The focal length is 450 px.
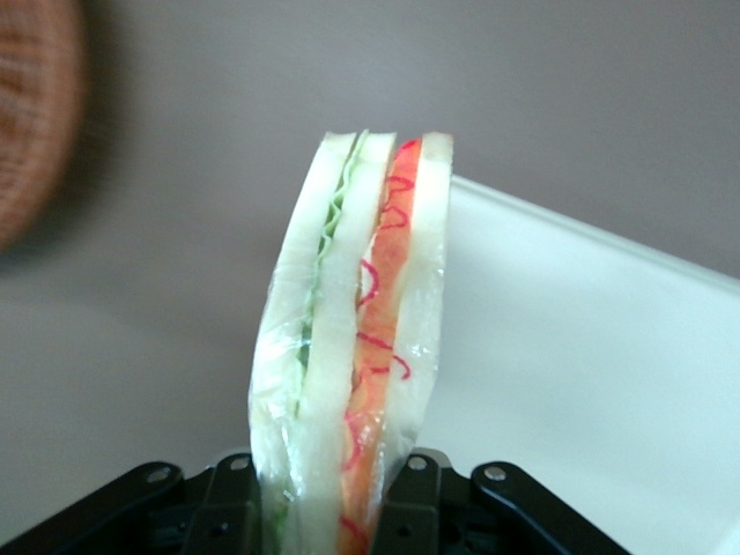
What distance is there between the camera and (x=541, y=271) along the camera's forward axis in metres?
0.310

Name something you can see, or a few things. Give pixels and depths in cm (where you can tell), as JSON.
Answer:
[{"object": "blurred wicker basket", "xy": [36, 126]}, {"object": "cream tray", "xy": [579, 371], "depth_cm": 32.7}, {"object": "sandwich", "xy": [354, 347], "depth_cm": 11.9}]

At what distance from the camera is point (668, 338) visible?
31.8cm

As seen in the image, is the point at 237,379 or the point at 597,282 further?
the point at 237,379

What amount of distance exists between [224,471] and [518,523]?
2.81 inches

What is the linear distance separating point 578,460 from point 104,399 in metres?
0.377

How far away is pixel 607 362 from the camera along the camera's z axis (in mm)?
324

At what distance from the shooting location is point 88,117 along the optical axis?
295mm

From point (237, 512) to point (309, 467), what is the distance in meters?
0.020

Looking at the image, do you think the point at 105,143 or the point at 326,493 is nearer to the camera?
the point at 326,493

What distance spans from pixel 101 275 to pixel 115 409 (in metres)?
0.112

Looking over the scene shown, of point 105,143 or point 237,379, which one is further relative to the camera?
point 237,379

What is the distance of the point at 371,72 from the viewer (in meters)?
0.286

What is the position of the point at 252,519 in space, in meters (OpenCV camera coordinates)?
(-0.026, 0.051, 0.096)

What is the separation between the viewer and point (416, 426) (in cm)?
11.5

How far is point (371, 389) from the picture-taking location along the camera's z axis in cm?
11.4

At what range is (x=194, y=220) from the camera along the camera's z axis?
314 mm

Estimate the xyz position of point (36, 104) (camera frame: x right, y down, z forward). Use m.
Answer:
(-0.210, -0.112, 0.279)
